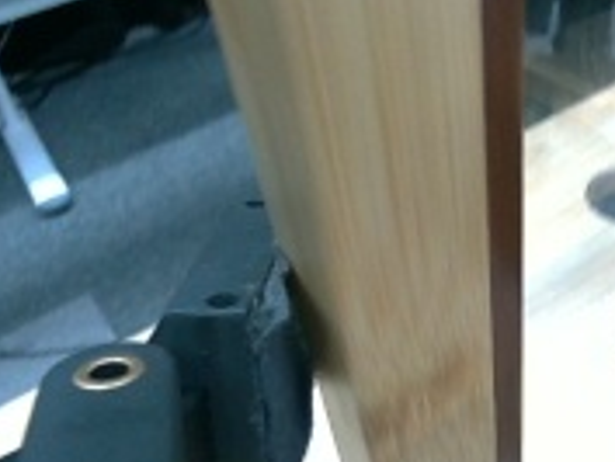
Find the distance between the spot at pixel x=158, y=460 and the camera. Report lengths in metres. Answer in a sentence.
From where the picture was taken, the spot at pixel x=158, y=460 is about 0.06 m away.

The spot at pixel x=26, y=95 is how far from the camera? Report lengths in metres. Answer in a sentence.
The spot at pixel x=26, y=95 is at a depth of 2.03 m.

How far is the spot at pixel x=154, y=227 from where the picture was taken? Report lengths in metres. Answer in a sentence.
From the lens, the spot at pixel x=154, y=227 is about 1.56 m away.

